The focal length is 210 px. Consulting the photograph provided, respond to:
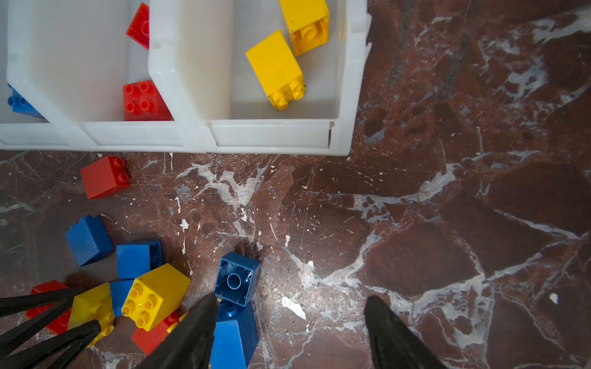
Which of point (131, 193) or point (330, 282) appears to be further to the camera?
point (131, 193)

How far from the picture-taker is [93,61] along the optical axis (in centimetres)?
19.1

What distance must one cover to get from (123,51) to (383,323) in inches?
12.20

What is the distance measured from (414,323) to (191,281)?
21.0cm

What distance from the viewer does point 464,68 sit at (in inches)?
6.69

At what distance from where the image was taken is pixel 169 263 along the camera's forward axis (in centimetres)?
21.9

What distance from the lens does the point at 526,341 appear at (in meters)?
0.16

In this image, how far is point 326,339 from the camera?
0.19 m

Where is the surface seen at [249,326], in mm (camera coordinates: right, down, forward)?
(-35, 120, 189)

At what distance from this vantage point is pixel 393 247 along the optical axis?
0.589 feet

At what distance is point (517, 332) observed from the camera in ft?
0.53

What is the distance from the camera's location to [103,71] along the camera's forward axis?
0.20 m

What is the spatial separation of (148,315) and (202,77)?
190 mm

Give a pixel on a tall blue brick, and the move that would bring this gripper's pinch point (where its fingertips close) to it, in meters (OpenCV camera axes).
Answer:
(235,338), offset (-0.043, 0.068, 0.077)

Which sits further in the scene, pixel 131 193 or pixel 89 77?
pixel 131 193

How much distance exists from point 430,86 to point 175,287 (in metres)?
0.28

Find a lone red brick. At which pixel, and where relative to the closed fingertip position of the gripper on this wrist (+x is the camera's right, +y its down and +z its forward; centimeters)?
(104, 177), offset (-18.9, -5.8, 12.1)

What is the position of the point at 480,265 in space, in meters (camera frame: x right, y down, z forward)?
(0.155, 0.060, 0.168)

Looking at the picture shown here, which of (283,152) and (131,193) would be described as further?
(131,193)
